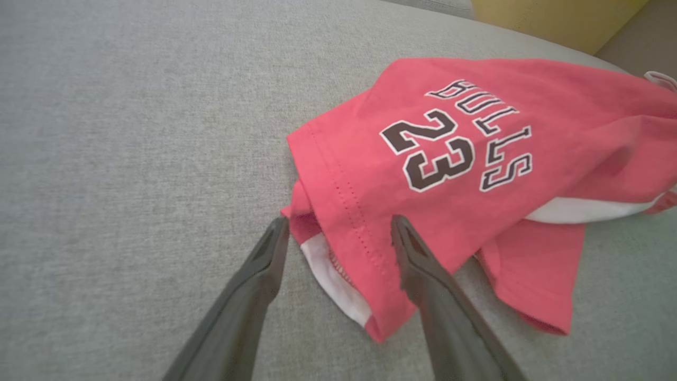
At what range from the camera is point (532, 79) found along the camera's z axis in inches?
6.54

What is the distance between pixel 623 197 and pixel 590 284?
58mm

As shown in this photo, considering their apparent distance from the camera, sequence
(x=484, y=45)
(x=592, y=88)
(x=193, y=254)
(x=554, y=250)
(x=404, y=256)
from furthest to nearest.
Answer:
(x=484, y=45), (x=592, y=88), (x=554, y=250), (x=193, y=254), (x=404, y=256)

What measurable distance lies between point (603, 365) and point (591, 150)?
4.89 inches

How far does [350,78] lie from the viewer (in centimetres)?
18.9

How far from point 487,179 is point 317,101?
0.364 ft

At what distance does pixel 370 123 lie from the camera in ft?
0.419

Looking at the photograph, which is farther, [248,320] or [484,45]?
[484,45]

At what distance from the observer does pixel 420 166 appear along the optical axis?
0.108 m

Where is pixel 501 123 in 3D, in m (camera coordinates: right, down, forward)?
(0.072, -0.035, 0.113)

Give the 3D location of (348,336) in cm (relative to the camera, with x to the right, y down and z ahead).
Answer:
(0.4, 5.8, 11.0)

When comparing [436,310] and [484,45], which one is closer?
[436,310]

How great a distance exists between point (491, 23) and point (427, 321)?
29.16 inches

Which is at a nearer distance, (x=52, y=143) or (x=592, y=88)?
(x=52, y=143)

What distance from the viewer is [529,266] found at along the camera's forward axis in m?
0.137

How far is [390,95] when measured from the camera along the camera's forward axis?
0.439 feet

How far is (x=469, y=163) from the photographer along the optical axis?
4.36 inches

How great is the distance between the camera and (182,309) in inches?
3.91

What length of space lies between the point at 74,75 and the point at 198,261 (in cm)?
13.8

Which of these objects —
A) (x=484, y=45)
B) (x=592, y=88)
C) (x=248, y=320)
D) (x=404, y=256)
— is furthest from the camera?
(x=484, y=45)

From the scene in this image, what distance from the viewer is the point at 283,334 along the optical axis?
104 mm

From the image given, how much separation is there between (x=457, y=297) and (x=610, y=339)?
161 millimetres

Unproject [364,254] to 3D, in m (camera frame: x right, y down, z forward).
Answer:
(0.011, 0.022, 0.107)
